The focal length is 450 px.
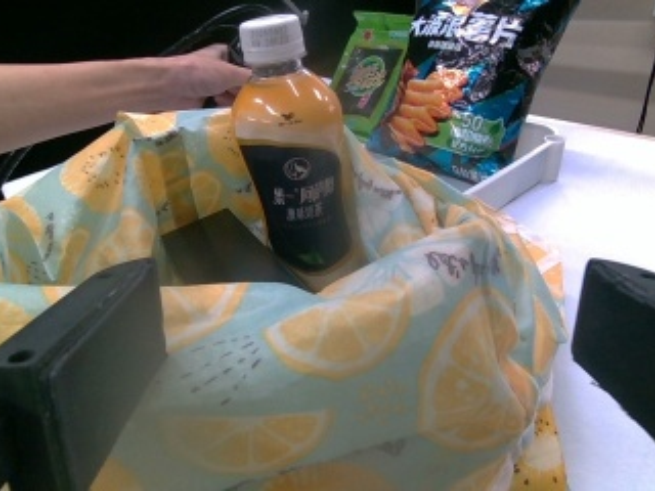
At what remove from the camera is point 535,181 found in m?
0.369

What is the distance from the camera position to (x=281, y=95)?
21.7 centimetres

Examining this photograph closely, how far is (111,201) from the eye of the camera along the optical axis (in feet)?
0.740

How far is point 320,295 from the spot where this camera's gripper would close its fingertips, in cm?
1.2

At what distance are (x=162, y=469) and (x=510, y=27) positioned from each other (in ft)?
1.207

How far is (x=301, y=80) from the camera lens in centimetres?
22.2

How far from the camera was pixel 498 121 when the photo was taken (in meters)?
0.351

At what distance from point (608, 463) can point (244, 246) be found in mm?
203

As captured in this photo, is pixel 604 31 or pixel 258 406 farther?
pixel 604 31

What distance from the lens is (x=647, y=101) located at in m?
1.274

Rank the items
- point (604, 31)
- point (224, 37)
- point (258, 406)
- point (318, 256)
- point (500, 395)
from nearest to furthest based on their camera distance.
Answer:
point (258, 406) < point (500, 395) < point (318, 256) < point (224, 37) < point (604, 31)

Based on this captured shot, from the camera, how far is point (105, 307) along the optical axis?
0.067m

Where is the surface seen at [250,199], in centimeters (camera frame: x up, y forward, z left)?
(3.0, 28.7, 4.9)

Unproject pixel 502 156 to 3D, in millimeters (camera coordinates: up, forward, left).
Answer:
(73, 363, -143)

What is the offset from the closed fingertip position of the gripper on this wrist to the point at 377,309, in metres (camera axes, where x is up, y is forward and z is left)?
(-0.009, -0.008, -0.003)

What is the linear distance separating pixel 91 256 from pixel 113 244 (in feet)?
0.039

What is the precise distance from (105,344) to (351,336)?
0.053m

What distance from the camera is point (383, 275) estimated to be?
4.42 inches

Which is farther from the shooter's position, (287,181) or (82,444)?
(287,181)

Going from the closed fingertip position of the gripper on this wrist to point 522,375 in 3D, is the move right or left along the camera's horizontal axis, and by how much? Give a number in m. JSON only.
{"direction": "right", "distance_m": 0.047}

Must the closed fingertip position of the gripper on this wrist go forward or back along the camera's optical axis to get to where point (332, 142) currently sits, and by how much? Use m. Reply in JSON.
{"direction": "forward", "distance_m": 0.120}

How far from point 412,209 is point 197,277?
0.400 ft

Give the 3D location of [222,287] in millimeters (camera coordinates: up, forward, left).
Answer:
(-9, 96, 23)

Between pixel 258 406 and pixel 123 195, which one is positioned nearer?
pixel 258 406

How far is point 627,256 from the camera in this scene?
11.34 inches

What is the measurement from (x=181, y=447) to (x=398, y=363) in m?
0.050

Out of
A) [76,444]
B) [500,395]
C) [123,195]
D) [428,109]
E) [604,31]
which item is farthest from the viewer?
[604,31]
